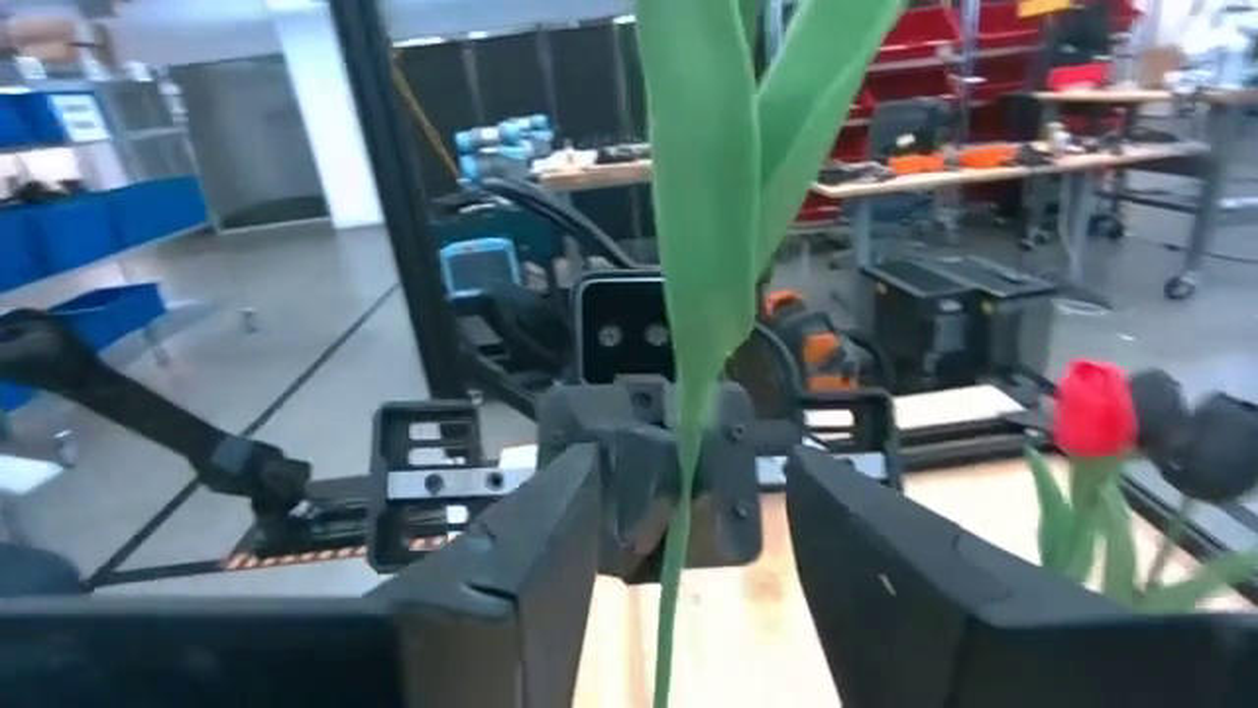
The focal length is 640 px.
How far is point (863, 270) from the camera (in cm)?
260.5
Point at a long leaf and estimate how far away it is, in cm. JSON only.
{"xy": [692, 40], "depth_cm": 10.2}
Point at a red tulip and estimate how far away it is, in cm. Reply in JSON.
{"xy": [1093, 415], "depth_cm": 29.7}
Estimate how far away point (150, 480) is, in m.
2.68
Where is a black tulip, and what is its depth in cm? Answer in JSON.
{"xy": [1164, 415], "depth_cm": 28.7}
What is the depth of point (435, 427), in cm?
22.0
